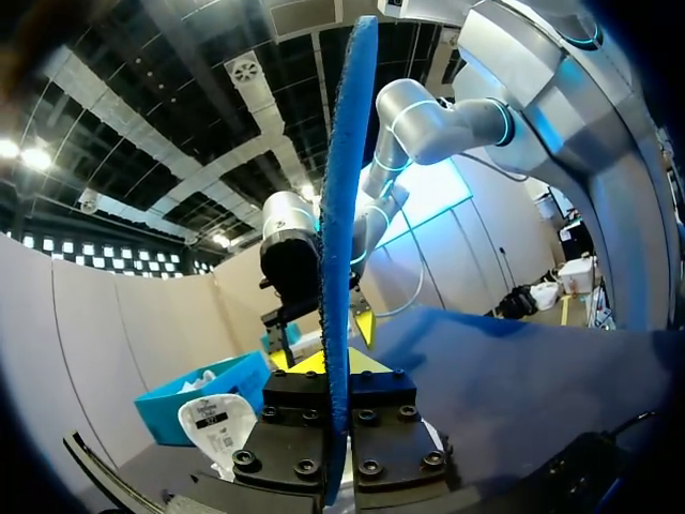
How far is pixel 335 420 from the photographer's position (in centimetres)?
7.0

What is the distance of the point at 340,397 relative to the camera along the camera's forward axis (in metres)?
0.07

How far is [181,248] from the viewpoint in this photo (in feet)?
20.71

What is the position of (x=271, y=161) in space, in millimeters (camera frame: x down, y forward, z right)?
(-2592, 5217, -1773)

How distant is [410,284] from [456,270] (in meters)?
0.51

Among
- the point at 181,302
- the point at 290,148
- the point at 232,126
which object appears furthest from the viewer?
the point at 290,148

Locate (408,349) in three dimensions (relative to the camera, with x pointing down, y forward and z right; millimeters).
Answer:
(234, 555, 182)

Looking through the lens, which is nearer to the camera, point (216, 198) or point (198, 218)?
point (216, 198)

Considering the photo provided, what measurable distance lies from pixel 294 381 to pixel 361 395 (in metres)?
0.03

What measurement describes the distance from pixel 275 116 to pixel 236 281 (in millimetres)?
3471

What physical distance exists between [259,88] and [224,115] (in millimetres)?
909

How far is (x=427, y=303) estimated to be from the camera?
2.09m

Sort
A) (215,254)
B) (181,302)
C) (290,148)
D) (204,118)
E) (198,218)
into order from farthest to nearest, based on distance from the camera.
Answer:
(215,254) > (198,218) > (290,148) > (204,118) > (181,302)

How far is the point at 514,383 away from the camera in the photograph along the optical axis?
20.4cm

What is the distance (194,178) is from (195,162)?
1.592ft

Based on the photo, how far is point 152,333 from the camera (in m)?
1.60

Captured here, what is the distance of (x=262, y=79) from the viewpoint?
9.478 ft

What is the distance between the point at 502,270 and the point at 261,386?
2.42 metres

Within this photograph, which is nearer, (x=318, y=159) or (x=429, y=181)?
(x=429, y=181)

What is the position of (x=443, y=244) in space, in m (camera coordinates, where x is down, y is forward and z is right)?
(-0.170, 2.044, 1.006)

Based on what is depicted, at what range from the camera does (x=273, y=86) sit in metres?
3.23

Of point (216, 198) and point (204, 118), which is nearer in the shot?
point (204, 118)

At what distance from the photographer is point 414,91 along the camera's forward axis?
13.08 inches
